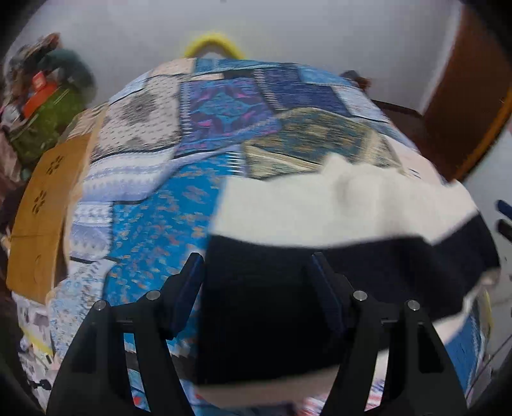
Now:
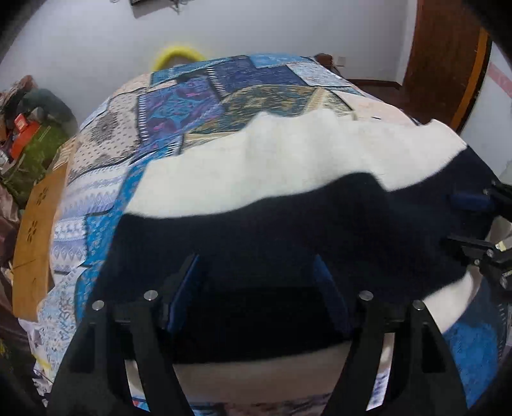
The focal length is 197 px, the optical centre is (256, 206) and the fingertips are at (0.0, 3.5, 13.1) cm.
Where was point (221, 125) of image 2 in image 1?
[286, 147]
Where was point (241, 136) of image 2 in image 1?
[326, 179]
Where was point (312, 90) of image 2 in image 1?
[366, 131]
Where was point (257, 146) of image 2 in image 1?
[343, 194]
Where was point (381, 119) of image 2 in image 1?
[418, 173]
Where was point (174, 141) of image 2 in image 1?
[233, 149]
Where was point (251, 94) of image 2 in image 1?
[309, 118]
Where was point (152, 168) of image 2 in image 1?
[237, 189]
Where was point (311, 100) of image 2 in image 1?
[368, 143]
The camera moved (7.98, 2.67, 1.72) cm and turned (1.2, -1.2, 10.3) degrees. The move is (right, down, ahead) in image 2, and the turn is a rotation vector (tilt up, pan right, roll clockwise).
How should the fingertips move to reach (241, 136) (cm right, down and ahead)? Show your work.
Match in image 1: (326, 179)
Lens distortion: small
With the camera's turn undone = (326, 179) rotated by (-1.2, 1.2, -10.3) degrees = (325, 171)
Shift in x = 325 - 241 = 84 px
Pixels from centre = 325 - 256 = 69 px
Depth = (focal length × move right - pixels from centre × move ahead) / shift = (197 × 7.98 - 69 × 1.72) / 84 = (1572.06 - 118.68) / 84 = 1453.38 / 84 = 17.3 cm
Right of the camera ≈ -1.4 cm
Down from the camera ≈ -6.5 cm
From the fingertips = (right, down, depth) - fingertips = (-1.4, -6.5, 17.3) - (0.0, 3.5, 13.1) = (-1.4, -10.0, 4.2) cm
Between the fingers? no
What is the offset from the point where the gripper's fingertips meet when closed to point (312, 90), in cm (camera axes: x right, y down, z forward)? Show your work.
Match in image 1: (366, 131)
Lens distortion: too large to triangulate
Depth by eye ≈ 25.7 cm
Right of the camera ≈ 8.8 cm
Down from the camera ≈ -18.0 cm
From the fingertips = (right, down, depth) - fingertips = (8.8, -18.0, 25.7) - (0.0, 3.5, 13.1) = (8.8, -21.5, 12.6) cm
Between the fingers? no
